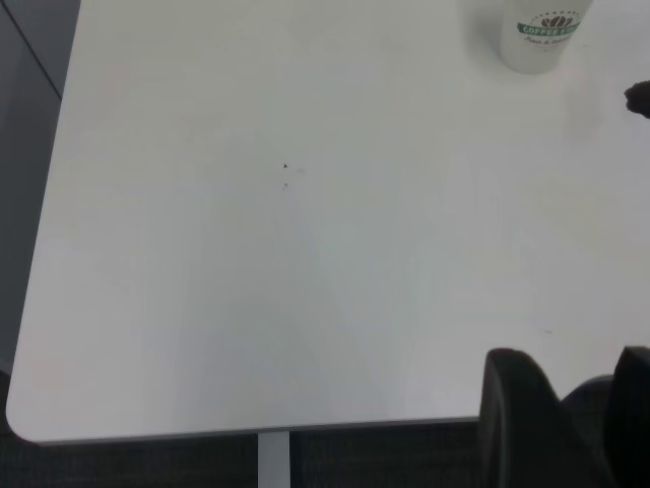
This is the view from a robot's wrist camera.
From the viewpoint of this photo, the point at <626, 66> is 590 millimetres away.
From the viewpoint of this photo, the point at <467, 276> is 495 millimetres away.
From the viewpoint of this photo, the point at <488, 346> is 468 millimetres away.
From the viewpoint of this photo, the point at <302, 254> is 507 millimetres away.
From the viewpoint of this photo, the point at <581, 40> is 606 millimetres away.
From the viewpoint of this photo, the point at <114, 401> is 456 millimetres away.
